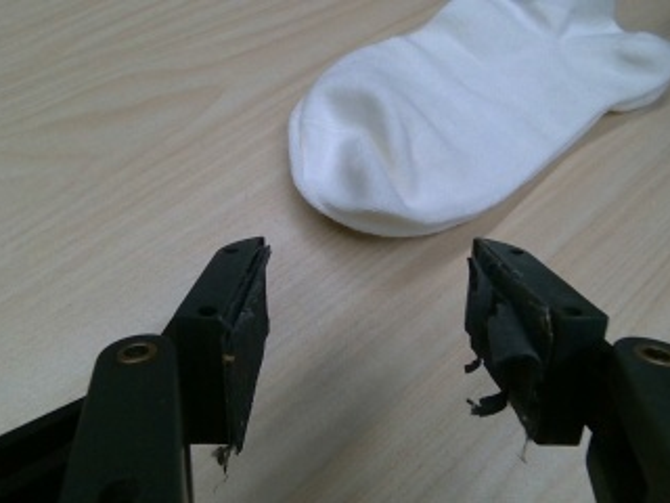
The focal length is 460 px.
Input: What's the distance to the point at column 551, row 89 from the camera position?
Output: 18.6 cm
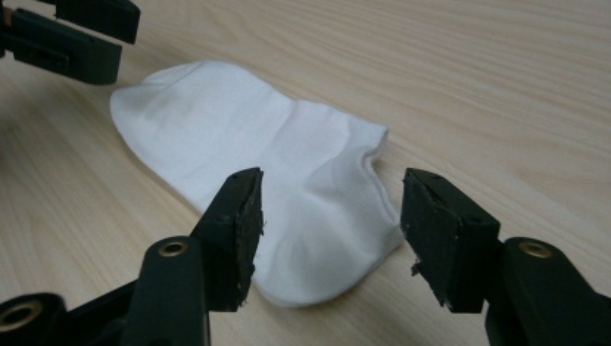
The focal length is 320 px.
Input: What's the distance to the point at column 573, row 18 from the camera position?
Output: 20.1 cm
